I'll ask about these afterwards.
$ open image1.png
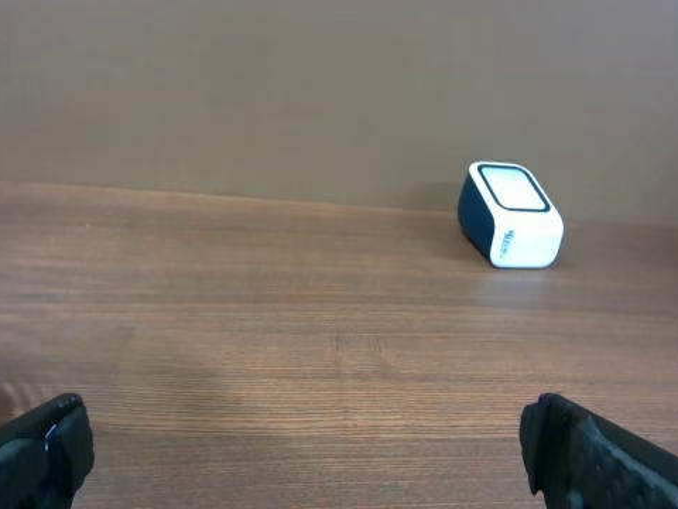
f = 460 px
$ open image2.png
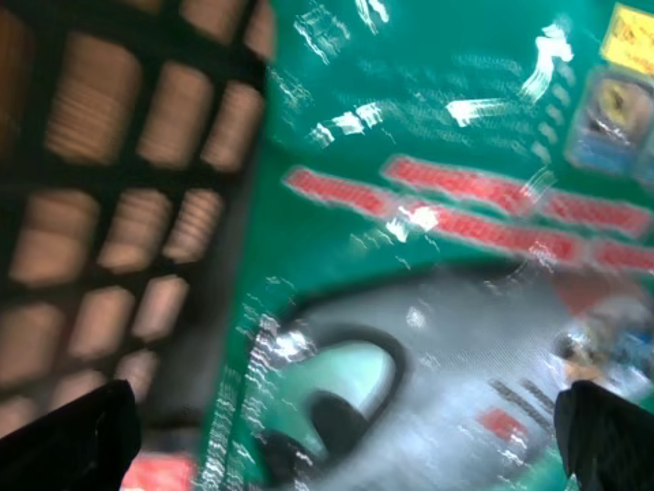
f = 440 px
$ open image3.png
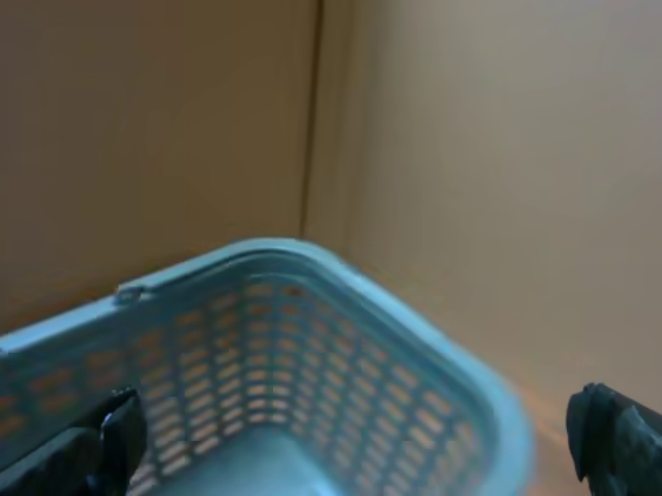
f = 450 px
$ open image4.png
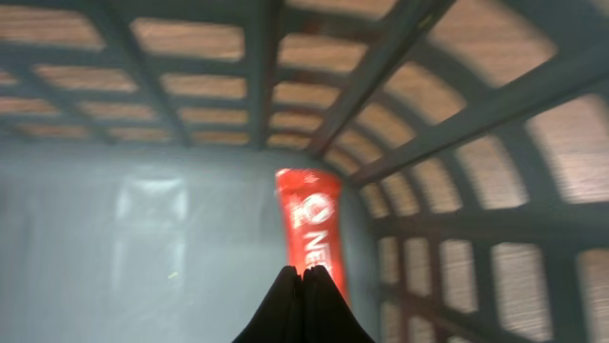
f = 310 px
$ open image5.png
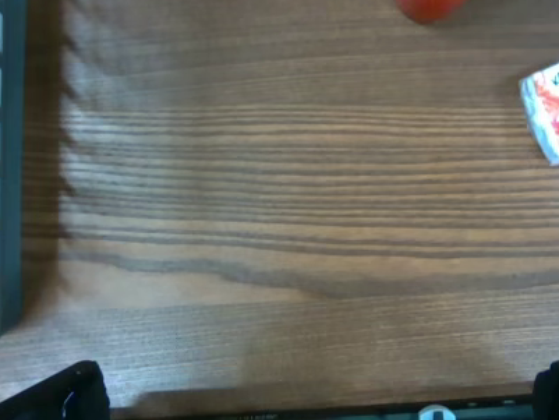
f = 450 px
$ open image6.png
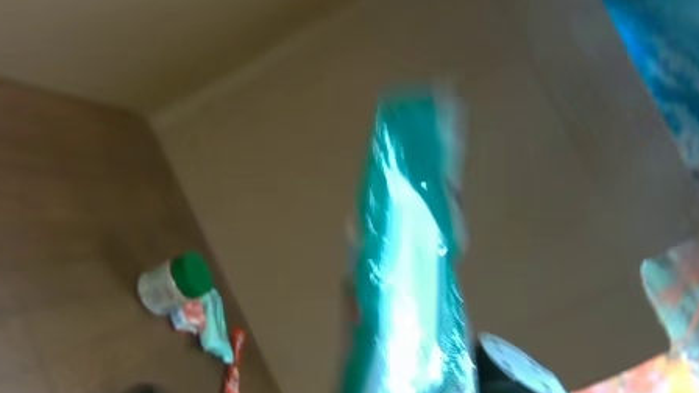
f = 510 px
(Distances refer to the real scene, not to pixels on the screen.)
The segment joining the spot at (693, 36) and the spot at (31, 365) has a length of 2498 millimeters.
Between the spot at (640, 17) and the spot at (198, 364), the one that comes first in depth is the spot at (198, 364).
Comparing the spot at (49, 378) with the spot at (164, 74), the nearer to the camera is the spot at (49, 378).
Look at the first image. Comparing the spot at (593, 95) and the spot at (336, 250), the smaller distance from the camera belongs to the spot at (336, 250).
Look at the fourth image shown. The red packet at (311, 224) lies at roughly 155 millimeters from the camera.
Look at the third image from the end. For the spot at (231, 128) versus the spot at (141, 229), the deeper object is the spot at (141, 229).
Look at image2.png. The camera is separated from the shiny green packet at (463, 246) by 106 millimeters.
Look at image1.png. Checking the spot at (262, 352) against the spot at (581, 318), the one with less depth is the spot at (262, 352).
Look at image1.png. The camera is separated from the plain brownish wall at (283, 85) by 552 millimeters.
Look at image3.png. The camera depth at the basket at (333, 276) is 413 millimeters.
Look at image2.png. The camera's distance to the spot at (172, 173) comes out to 133 millimeters.
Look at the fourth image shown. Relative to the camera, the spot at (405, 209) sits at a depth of 128 millimeters.
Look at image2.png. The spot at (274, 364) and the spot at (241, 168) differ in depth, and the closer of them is the spot at (274, 364).
